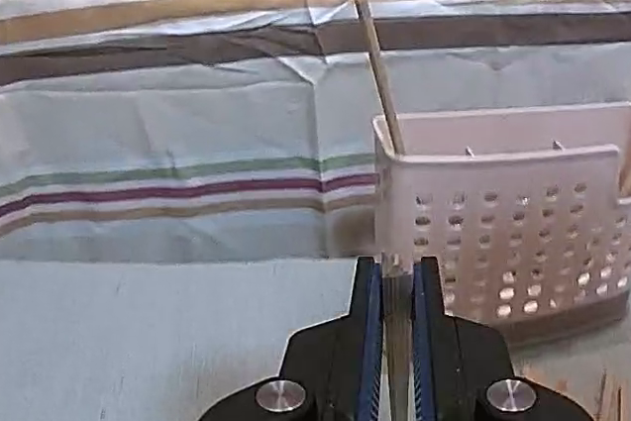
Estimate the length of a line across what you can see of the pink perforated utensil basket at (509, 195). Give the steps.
True size ≈ 15.6 cm
Edges: (513, 109), (525, 339)
Size in the image = √((525 - 513)² + (339 - 109)²) = 230 px
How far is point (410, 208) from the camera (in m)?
0.339
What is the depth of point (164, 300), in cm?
41.5
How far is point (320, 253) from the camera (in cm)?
59.1
